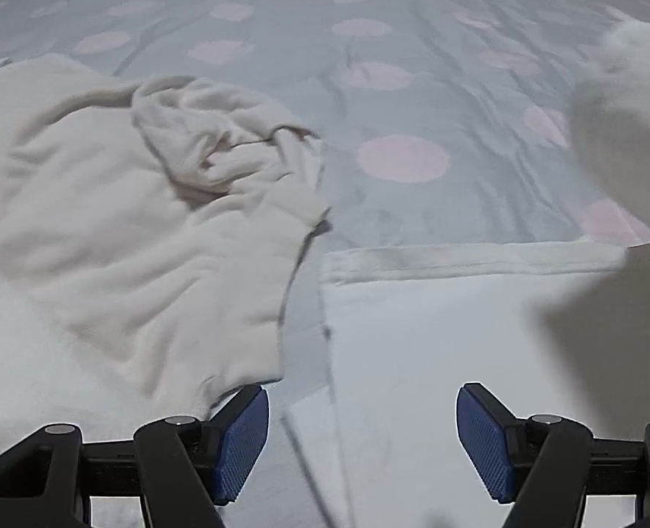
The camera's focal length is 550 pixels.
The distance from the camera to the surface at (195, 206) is 13.9 inches.
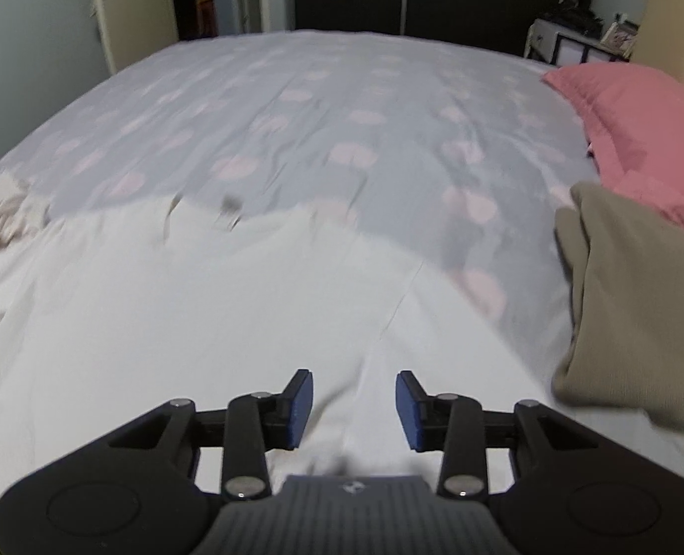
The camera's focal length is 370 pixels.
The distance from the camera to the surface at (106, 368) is 11.3 inches.
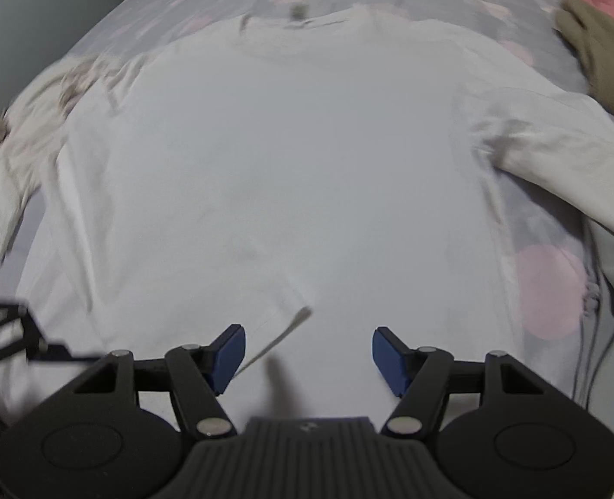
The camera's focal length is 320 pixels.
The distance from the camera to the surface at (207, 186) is 10.4 inches.
